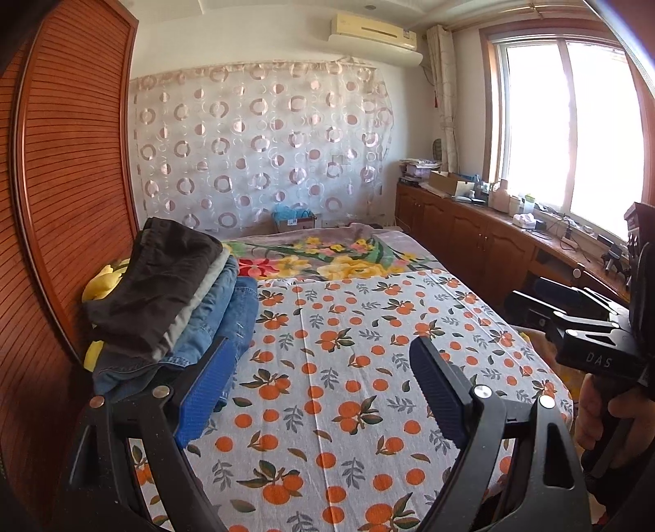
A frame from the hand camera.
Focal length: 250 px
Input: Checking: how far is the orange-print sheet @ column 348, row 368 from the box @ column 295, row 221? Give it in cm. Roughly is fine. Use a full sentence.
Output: The real-world distance between the orange-print sheet @ column 348, row 368 and the box @ column 295, row 221 is approximately 174 cm.
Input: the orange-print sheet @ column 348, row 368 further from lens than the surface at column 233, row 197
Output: No
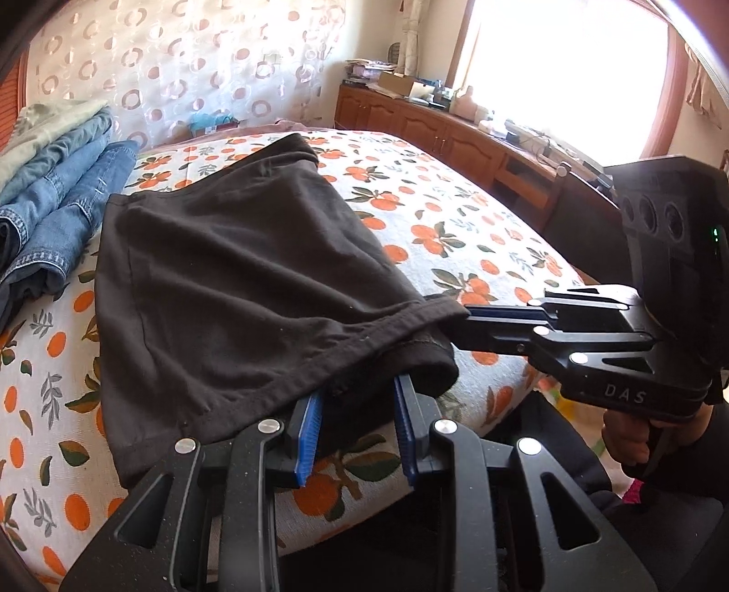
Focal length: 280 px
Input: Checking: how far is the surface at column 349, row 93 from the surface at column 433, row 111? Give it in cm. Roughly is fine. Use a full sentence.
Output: The real-world distance between the surface at column 349, row 93 and the surface at column 433, row 111 is approximately 83 cm.
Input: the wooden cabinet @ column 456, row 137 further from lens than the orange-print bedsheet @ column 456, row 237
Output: Yes
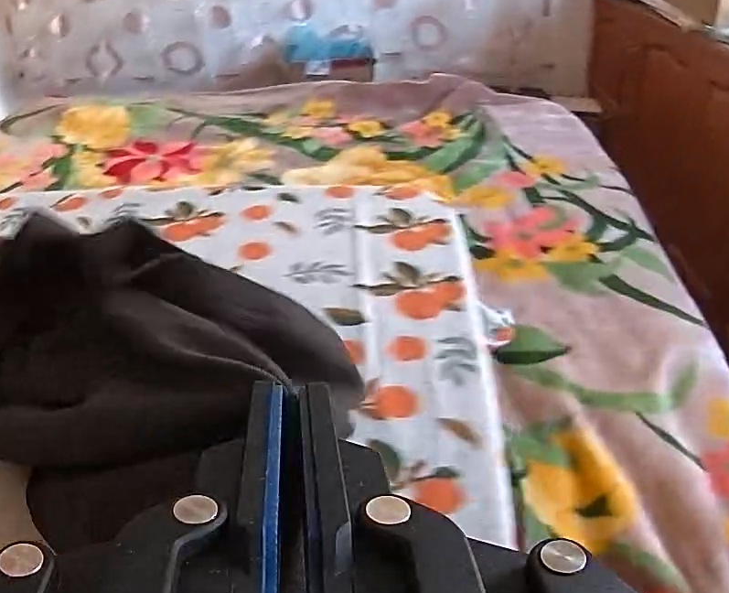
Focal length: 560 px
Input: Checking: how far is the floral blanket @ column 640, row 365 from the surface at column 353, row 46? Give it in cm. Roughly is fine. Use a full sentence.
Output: The real-world distance between the floral blanket @ column 640, row 365 and the surface at column 353, row 46 is approximately 159 cm.
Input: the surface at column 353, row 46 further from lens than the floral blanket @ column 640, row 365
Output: Yes
